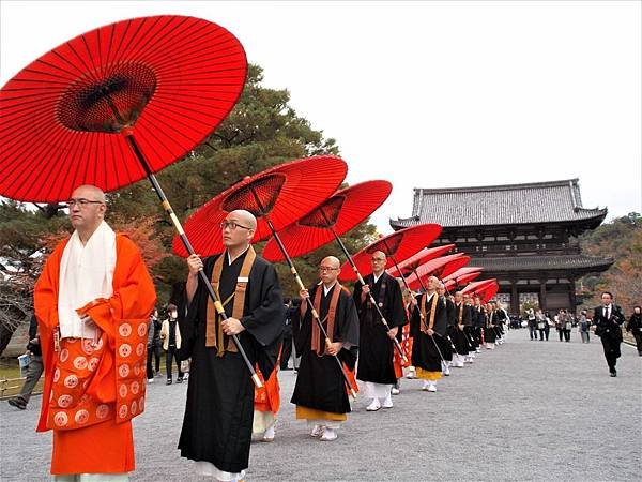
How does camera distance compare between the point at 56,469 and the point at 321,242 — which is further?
the point at 321,242

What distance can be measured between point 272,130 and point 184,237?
20.1m

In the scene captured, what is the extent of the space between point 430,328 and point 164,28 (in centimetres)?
853

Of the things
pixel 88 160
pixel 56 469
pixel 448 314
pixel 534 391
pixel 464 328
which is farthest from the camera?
pixel 464 328

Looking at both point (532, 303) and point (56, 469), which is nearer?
point (56, 469)

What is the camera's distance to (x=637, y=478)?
14.8 ft

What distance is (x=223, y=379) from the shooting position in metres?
4.02

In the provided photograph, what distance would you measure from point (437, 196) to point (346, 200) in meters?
50.0

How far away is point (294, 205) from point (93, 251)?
328 cm

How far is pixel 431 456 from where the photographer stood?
5262 millimetres

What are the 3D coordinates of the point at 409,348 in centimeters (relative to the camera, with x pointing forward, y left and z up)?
(1168, -184, -224)

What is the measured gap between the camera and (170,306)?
13898mm

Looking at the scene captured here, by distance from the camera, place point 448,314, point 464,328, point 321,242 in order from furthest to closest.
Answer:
point 464,328 → point 448,314 → point 321,242

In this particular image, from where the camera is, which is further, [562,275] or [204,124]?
[562,275]

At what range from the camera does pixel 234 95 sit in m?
4.04

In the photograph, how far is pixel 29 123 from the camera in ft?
11.1

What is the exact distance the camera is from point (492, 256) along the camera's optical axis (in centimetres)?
4872

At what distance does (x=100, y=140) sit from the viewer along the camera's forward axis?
404 cm

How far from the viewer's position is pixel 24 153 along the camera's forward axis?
140 inches

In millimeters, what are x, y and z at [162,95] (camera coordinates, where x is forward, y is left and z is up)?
(3922, 1112, 1015)

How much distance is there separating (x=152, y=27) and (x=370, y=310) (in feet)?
19.4

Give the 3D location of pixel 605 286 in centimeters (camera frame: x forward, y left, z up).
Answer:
(5772, -2926, -468)

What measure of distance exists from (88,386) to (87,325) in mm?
359
